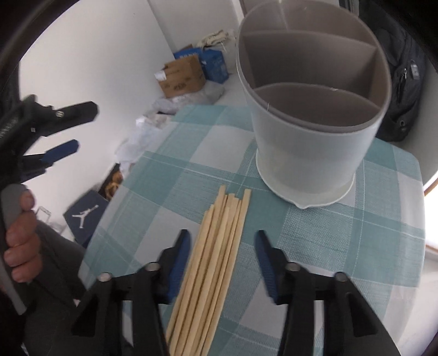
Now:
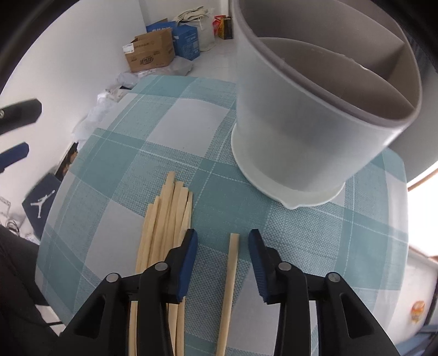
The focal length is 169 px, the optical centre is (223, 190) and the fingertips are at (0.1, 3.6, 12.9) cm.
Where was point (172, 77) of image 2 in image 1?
[206, 107]
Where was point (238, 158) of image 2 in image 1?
[261, 172]
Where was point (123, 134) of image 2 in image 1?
[169, 156]
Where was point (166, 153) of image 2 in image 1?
[206, 171]
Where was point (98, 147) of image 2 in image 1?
[148, 166]
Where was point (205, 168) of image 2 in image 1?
[237, 181]
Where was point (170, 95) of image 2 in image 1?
[206, 123]
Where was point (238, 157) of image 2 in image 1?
[261, 171]
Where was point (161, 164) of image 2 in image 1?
[202, 179]
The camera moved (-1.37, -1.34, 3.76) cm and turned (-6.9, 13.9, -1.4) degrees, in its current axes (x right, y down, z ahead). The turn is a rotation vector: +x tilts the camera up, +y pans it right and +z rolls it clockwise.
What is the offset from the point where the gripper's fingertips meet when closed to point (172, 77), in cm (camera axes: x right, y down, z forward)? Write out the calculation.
Same point in image 1: (206, 107)
Lens distortion: too large to triangulate
Depth by eye ≈ 20.1 cm
Right of the camera ≈ -7.6 cm
Down from the camera ≈ -16.6 cm
From the fingertips = (right, down, depth) − fingertips = (-7.6, -16.6, 20.1) − (0.1, 3.6, 12.9) = (-7.7, -20.2, 7.2) cm
Would the fingertips close on that exact spot? no
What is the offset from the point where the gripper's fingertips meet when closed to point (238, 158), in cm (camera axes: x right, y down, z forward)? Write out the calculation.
Same point in image 1: (261, 172)
Lens distortion: too large to triangulate
Depth by eye ≈ 13.7 cm
Right of the camera = (x − centre x) × depth / focal length = (238 − 223) × 13.7 / 169 = 1.2 cm
Down from the camera = (y − centre y) × depth / focal length = (158 − 190) × 13.7 / 169 = -2.6 cm
From the fingertips = (right, down, depth) − fingertips = (1.2, -2.6, 13.7) − (0.1, 3.6, 12.9) = (1.1, -6.2, 0.8) cm
Would the fingertips close on that exact spot? no
